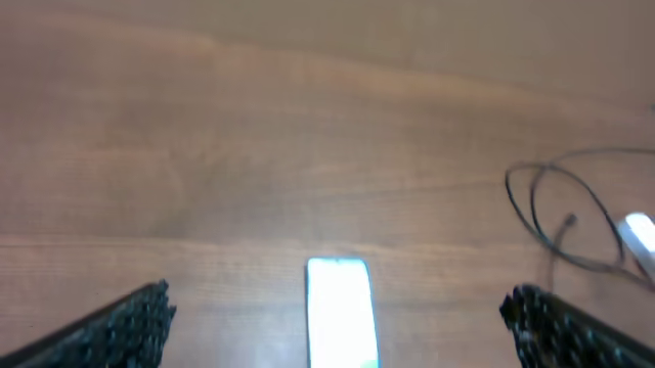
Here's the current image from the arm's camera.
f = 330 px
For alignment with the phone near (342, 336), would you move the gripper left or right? Right
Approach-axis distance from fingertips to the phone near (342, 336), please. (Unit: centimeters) 17.9cm
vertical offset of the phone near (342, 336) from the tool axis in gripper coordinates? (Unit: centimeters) Down: 23.4cm
